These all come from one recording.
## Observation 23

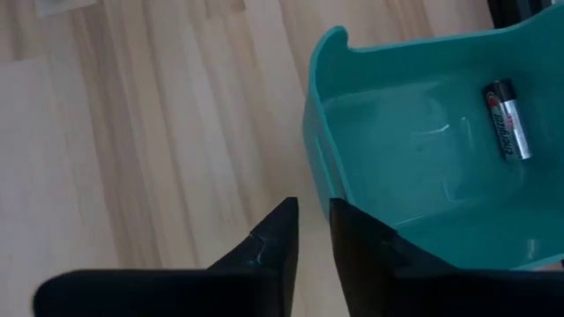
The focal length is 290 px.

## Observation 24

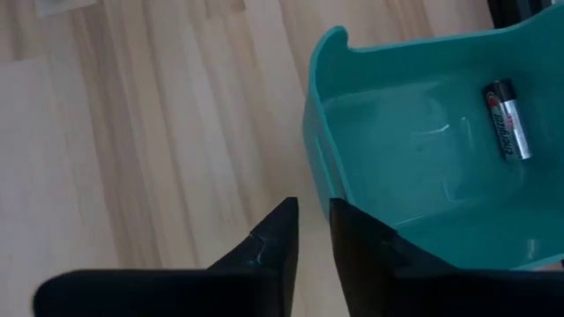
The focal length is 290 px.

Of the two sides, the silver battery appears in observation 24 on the right.
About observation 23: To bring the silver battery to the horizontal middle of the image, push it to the left.
